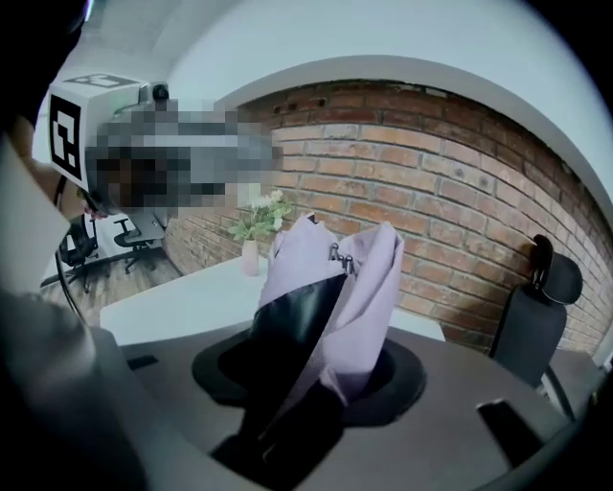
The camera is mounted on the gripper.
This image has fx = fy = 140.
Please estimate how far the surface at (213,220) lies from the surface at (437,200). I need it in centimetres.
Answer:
101.7 centimetres.
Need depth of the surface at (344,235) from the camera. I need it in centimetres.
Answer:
44.7 centimetres.
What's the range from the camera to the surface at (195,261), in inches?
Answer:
39.9 inches.
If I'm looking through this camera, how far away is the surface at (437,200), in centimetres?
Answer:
30.3 centimetres.
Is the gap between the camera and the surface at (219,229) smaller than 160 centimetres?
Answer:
Yes.
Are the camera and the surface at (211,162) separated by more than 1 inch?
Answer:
Yes.
